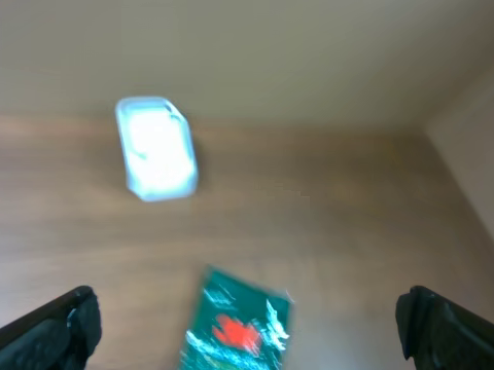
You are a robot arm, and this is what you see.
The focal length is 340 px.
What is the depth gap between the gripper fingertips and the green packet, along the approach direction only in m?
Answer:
0.237 m
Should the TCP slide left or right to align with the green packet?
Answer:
Left
